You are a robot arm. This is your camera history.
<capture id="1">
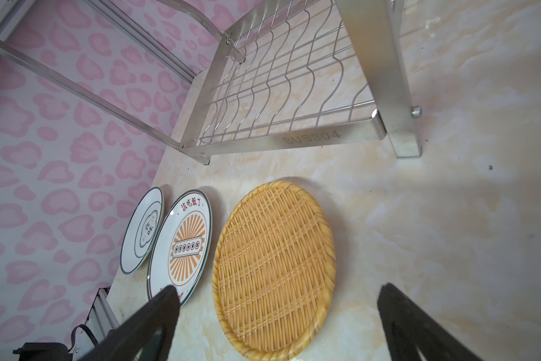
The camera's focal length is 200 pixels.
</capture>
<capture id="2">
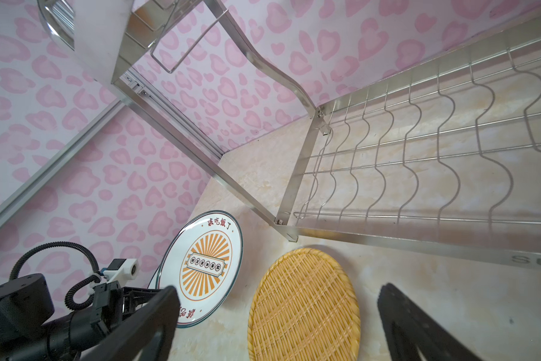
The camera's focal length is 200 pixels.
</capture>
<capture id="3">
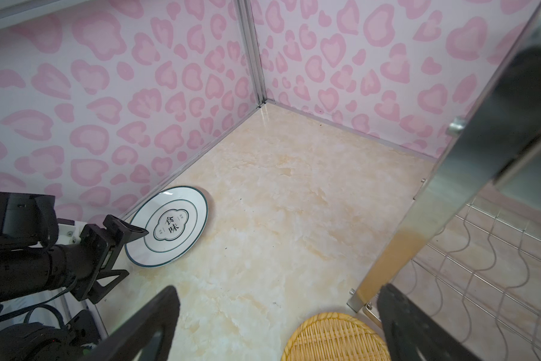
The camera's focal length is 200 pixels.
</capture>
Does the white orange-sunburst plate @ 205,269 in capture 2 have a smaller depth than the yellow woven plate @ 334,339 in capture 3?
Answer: No
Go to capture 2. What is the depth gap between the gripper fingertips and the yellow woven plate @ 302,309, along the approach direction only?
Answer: 12.2 centimeters
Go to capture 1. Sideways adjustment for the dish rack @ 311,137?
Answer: Right 3.4 centimeters
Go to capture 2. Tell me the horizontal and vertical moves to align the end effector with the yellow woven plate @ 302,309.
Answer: Right 3.7 centimeters, down 19.7 centimeters
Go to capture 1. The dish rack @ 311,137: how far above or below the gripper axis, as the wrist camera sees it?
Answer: Up 3.4 centimeters
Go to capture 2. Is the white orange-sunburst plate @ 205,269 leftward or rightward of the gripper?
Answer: Left
